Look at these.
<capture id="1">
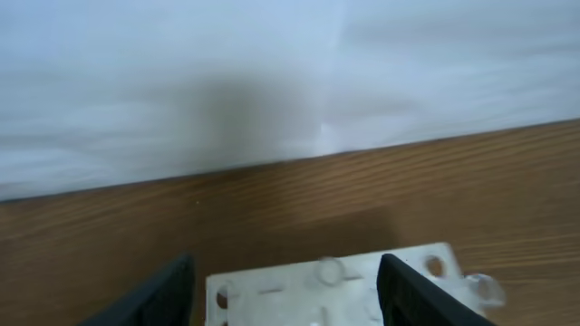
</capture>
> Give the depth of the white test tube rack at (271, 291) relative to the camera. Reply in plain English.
Somewhere near 19.9 cm.
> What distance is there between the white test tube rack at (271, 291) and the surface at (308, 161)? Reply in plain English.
Roughly 18.6 cm in a straight line.
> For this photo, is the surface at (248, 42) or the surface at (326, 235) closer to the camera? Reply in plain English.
Pretty sure it's the surface at (248, 42).
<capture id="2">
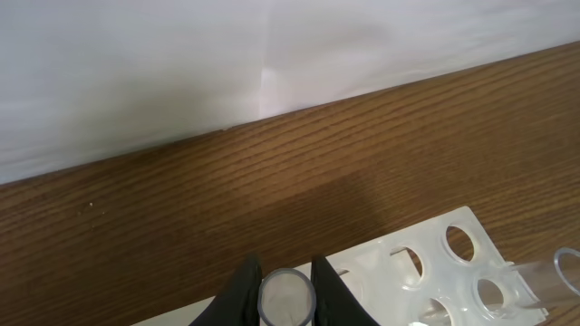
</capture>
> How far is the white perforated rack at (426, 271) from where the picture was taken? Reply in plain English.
12.9 cm, roughly.
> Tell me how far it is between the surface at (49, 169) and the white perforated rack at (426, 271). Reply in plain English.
Somewhere around 27.0 cm.
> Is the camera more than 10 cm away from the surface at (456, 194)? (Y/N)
Y.
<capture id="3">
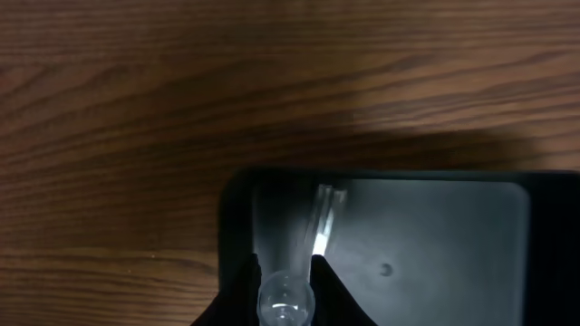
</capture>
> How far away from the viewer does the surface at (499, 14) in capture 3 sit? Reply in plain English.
Looks like 17.6 cm.
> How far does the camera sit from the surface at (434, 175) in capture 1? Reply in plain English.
Somewhere near 35.0 cm.
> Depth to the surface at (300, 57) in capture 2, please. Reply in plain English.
Roughly 22.7 cm from the viewpoint.
